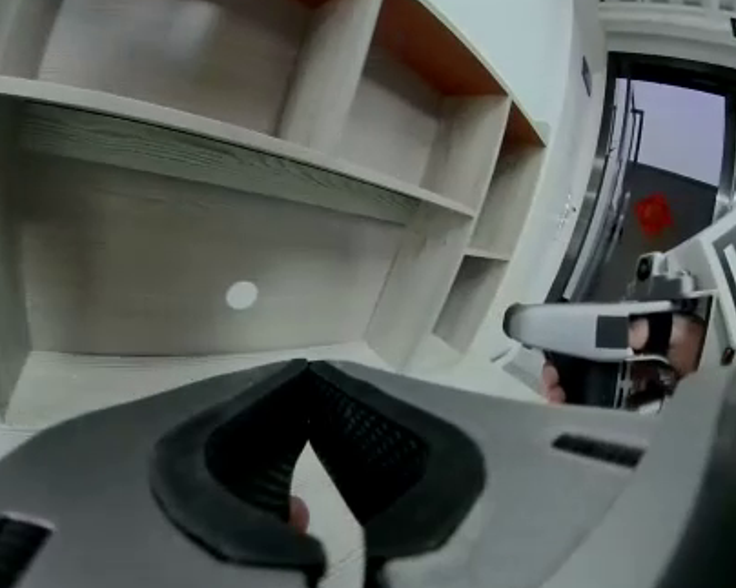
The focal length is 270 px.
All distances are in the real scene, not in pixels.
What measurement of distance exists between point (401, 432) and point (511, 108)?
56.5 cm

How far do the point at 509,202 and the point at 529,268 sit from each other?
3.155ft

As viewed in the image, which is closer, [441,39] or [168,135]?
[168,135]

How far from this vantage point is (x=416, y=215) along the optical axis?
0.527 meters

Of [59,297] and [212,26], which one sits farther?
[59,297]

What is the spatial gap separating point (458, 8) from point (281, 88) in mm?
442

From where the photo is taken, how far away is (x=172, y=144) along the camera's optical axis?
21.4cm

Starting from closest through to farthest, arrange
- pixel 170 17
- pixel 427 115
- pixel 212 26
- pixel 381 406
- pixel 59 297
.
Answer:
pixel 381 406 → pixel 170 17 → pixel 212 26 → pixel 59 297 → pixel 427 115

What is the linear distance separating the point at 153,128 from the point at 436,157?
470 millimetres

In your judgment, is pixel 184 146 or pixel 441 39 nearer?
pixel 184 146

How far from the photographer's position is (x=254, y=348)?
46.3 centimetres

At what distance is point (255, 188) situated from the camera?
30.7 centimetres

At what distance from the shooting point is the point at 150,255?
27.6 cm

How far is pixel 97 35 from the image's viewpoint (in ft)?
0.362

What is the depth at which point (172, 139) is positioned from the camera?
0.210m

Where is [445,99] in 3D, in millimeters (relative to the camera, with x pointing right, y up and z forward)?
(167, 366, 450)

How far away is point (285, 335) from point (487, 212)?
571 mm

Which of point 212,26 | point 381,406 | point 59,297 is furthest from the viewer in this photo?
point 59,297

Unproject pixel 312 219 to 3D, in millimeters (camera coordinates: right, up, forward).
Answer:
(-84, 114, 403)

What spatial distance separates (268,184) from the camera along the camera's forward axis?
314 mm

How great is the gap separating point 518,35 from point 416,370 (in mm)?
916

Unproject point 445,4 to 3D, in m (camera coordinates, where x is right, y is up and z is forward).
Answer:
(0.182, 0.530, 0.346)

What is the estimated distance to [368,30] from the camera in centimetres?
18.4
